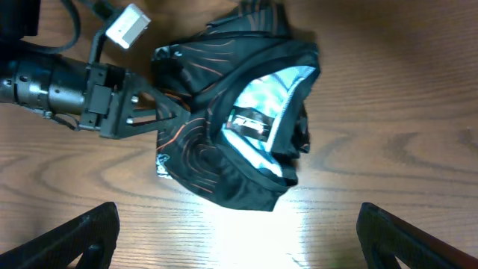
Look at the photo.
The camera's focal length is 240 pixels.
At full length, the dark label measures close to 2 inches.
